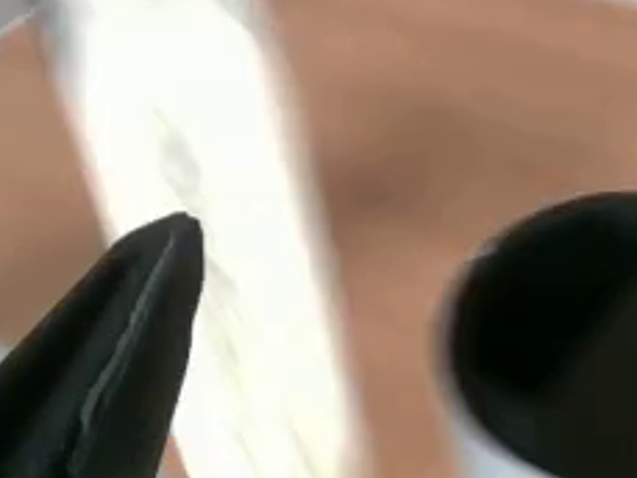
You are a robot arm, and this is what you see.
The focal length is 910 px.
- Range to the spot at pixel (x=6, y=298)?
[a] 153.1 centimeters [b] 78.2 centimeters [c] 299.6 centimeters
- [b]
